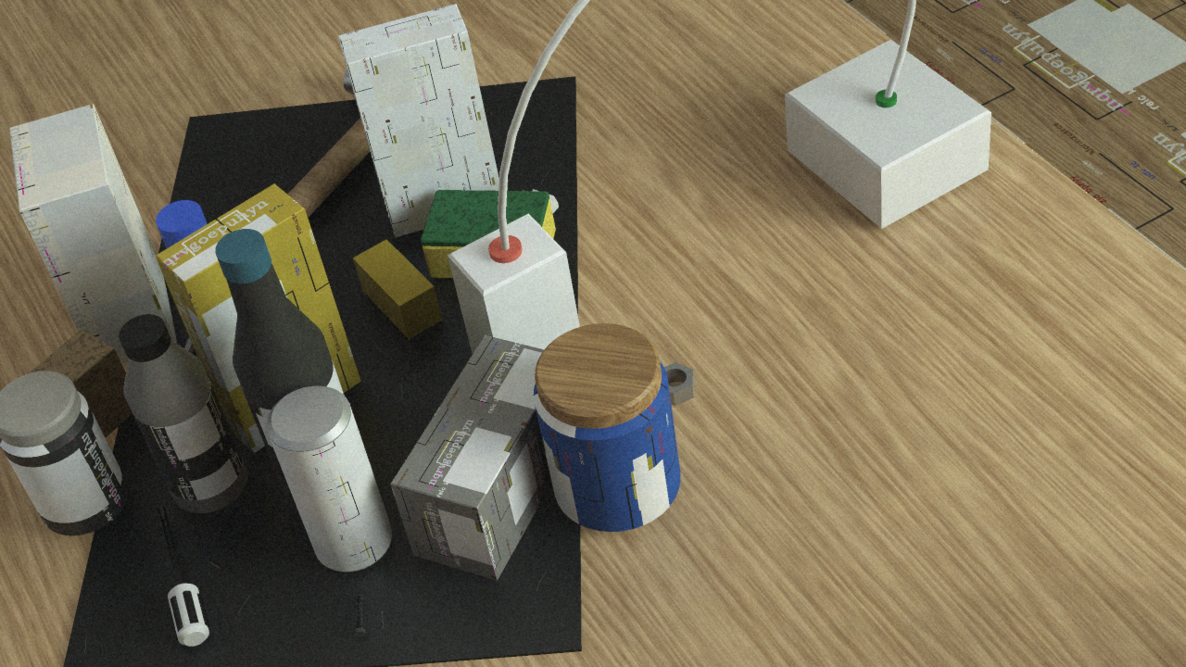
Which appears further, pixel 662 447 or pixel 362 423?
pixel 362 423

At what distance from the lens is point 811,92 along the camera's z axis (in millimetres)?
1345

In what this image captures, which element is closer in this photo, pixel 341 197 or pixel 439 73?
pixel 439 73

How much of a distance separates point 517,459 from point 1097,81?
154.0 cm

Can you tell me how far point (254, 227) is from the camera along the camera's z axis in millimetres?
1145

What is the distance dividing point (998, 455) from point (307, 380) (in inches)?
17.99

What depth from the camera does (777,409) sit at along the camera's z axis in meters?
1.213

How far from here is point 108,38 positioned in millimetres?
1621

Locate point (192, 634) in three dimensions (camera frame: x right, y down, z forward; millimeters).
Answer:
(-257, 193, 1119)

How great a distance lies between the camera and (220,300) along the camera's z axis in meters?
1.145

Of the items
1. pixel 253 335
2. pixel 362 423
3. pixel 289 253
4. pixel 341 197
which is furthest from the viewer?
pixel 341 197

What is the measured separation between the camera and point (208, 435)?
1.164 metres

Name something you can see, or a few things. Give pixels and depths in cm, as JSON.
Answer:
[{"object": "box", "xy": [87, 224], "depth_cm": 122.2}, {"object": "can", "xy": [330, 477], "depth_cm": 108.4}]

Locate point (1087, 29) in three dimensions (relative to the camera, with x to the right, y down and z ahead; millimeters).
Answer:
(703, -433, 2483)

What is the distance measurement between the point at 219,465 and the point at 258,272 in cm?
19.5

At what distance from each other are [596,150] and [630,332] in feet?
1.146

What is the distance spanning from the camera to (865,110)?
132.2 cm

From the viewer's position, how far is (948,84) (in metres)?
1.331
